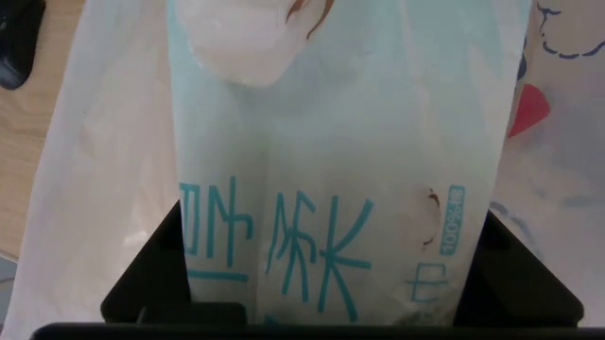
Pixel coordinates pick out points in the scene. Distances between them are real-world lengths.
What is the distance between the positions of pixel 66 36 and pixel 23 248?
17.7 centimetres

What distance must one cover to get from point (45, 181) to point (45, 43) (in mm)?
116

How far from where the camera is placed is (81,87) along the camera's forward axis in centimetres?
24.8

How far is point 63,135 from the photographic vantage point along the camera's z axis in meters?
0.248

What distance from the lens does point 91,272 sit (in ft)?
0.807

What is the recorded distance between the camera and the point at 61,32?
25.2 cm

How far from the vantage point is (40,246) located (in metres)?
0.254

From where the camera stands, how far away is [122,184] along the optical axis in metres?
0.247

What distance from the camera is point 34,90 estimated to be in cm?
25.8

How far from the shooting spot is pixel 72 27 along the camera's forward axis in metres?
0.248

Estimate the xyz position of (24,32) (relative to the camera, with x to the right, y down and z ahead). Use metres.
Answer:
(-0.225, -0.113, 0.250)

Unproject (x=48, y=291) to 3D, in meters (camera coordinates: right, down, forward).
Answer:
(-0.206, 0.098, 0.252)

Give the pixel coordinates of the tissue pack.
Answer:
[330, 189]
